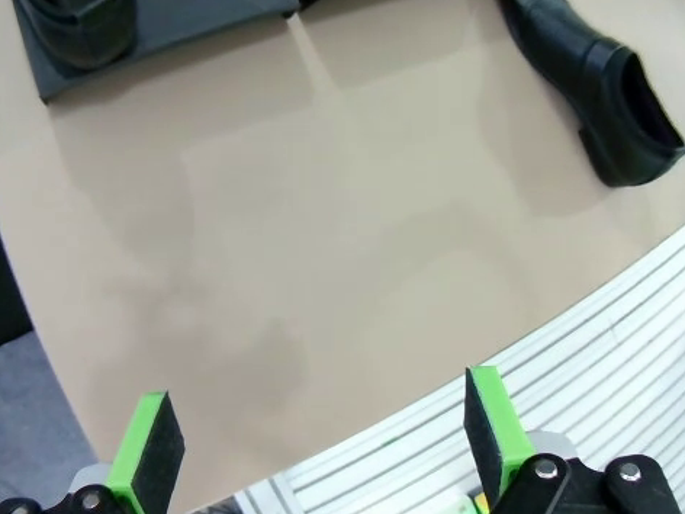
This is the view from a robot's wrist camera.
Compute the norm of the vector from pixel (240, 111) to pixel (618, 225). (Unit: cm) Number only. Answer: 40.6
Give me the depth of pixel (618, 225). (Unit: cm) Number only. Answer: 51.6
Can you see whether pixel (142, 125) or pixel (677, 479) is farther from the camera? Answer: pixel (677, 479)
Depth difference? pixel (531, 93) vs. pixel (240, 111). (Unit: cm) Number only. Answer: 7.2
Give me the direct distance from pixel (142, 125) to pixel (308, 151). (Unit: cm) Number only. Answer: 14.2
Give me the depth of pixel (463, 241). (Unit: cm) Number only. Answer: 46.8
How far away from the viewer does pixel (308, 151) sit? (Unit: cm) Number only. Answer: 43.9
